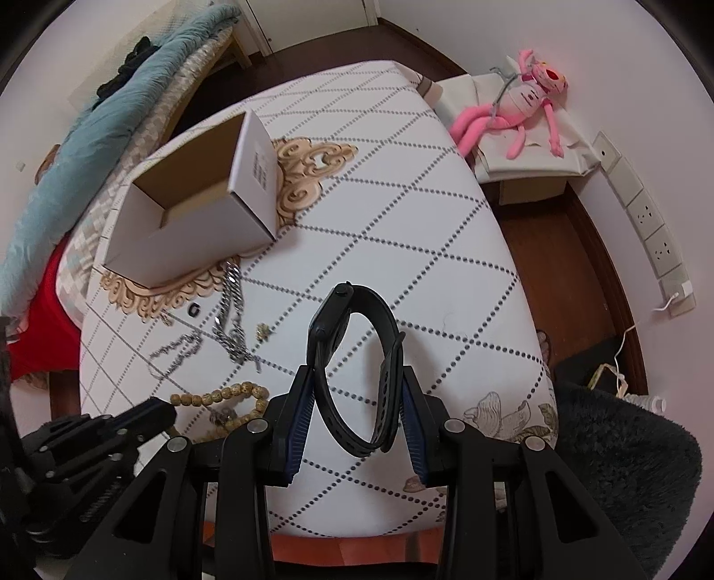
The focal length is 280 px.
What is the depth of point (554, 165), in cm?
45.2
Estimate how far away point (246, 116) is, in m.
0.193
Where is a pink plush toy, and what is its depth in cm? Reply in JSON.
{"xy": [521, 101], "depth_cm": 44.7}
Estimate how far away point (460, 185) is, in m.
0.207
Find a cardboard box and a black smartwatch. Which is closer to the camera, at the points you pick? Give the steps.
Cardboard box: at (201, 206), depth ≈ 16.3 cm
Black smartwatch: at (348, 299), depth ≈ 13.0 cm
Comparison: 13.0 < 16.3
Closer: black smartwatch
